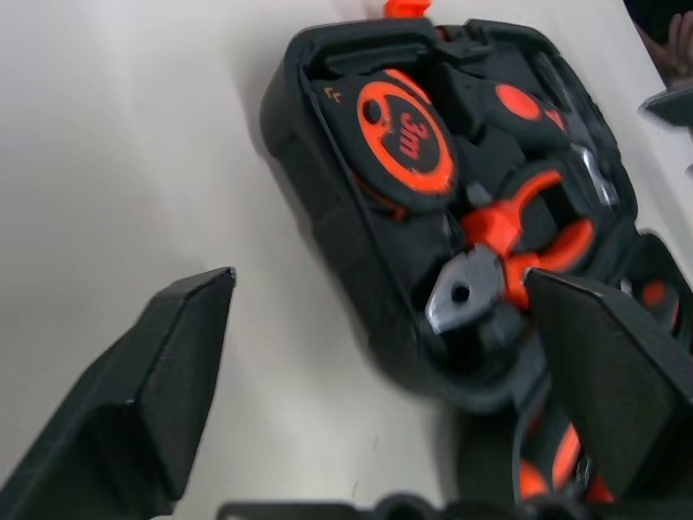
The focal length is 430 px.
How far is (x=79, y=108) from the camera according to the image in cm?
11.6

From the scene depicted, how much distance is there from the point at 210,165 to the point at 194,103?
0.021 m

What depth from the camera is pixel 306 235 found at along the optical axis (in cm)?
14.3

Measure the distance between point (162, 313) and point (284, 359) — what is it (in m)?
0.056

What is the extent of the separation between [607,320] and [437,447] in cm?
9.2

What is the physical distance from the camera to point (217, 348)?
9.1cm

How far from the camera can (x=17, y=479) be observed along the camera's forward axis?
0.050 m

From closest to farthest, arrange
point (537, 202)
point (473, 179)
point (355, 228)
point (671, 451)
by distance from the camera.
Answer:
point (671, 451)
point (355, 228)
point (473, 179)
point (537, 202)

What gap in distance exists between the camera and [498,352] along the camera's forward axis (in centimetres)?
14.8

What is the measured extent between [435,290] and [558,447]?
0.069 meters

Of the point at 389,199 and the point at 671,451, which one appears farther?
the point at 389,199

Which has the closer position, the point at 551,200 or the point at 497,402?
the point at 497,402

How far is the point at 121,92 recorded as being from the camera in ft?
0.404

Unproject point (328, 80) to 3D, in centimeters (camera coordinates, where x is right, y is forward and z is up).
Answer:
(-0.6, 14.8, 6.2)

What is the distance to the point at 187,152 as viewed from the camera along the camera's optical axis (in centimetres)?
12.7

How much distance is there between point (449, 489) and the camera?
14.3 cm

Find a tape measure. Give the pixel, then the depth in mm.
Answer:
[402,133], 156 mm

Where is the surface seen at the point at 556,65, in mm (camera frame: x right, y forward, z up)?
(137, 277, 128)
